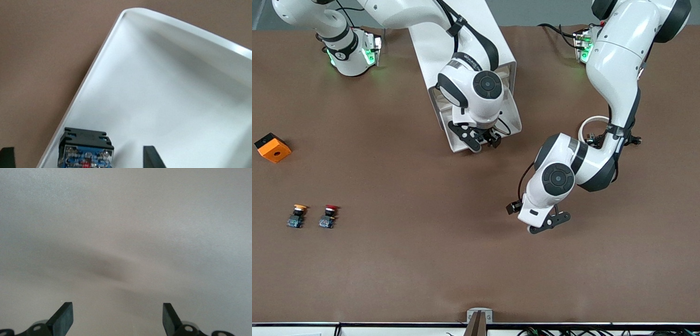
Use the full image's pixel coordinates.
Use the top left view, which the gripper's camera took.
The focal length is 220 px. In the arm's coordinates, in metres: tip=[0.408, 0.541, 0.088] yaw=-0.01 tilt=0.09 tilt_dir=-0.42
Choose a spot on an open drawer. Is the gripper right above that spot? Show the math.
Open drawer: at (178, 98)
Where the gripper would land: (78, 151)
Gap right in the picture ≈ 0.080 m
Gap up in the picture ≈ 0.034 m
Picture right, in the arm's axes = (cos(yaw), sin(yaw)) = (cos(-0.01), sin(-0.01)) = (1.000, -0.010)
Picture up, in the arm's axes = (-sin(yaw), cos(yaw)) = (0.010, 1.000)
Move = gap right × picture right + gap up × picture up = 0.080 × (1.000, -0.010) + 0.034 × (0.010, 1.000) = (0.080, 0.033) m
Target = tip + move = (0.408, 0.541) + (0.080, 0.033) = (0.488, 0.574) m
Length of the move = √(0.080² + 0.033²) = 0.087 m
Lined up (within 0.02 m)? 0.087 ≥ 0.02, so no
